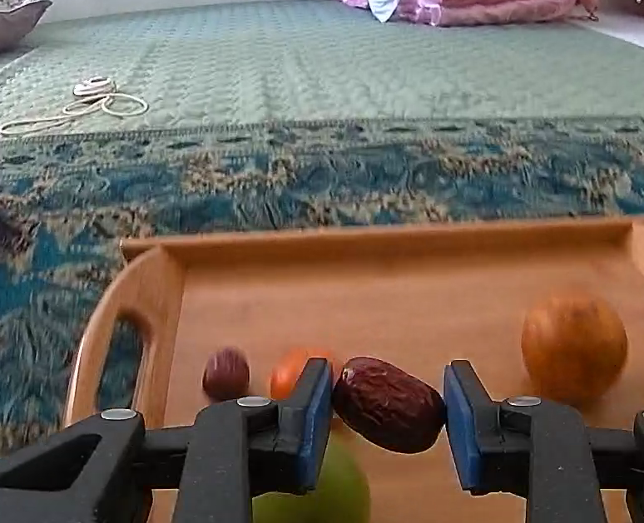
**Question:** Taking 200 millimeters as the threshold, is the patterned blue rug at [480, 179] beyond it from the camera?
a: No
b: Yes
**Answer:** b: Yes

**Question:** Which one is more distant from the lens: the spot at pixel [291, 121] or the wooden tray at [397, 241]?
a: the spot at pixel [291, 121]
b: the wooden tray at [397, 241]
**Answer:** a: the spot at pixel [291, 121]

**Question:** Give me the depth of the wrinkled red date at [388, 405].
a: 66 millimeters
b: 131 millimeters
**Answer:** b: 131 millimeters

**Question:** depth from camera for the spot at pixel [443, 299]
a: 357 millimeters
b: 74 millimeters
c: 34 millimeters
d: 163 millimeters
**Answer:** a: 357 millimeters

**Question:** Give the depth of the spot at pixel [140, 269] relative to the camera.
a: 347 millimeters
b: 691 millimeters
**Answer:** a: 347 millimeters

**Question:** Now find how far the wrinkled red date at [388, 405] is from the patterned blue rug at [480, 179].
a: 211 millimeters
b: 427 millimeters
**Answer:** b: 427 millimeters

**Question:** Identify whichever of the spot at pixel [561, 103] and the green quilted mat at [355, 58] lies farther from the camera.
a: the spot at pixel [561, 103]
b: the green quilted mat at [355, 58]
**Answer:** b: the green quilted mat at [355, 58]

